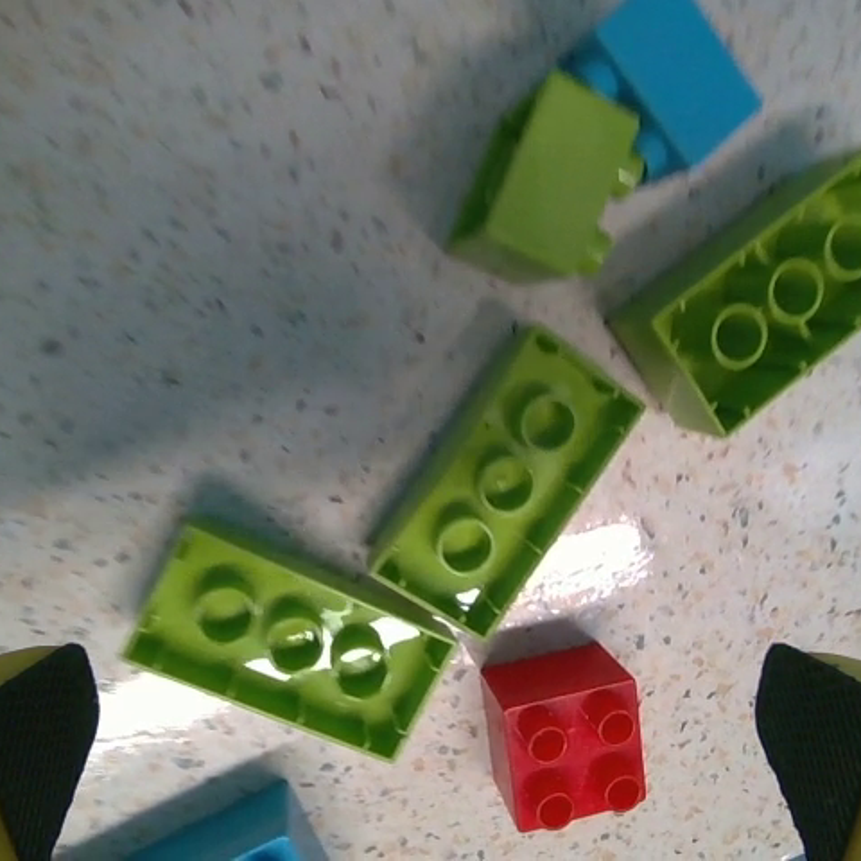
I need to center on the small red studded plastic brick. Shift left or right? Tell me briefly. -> Hmm, right.
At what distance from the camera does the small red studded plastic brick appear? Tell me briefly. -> Around 15.5 cm.
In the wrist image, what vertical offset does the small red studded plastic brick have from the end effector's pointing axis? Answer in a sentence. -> Offset is 5.6 cm down.
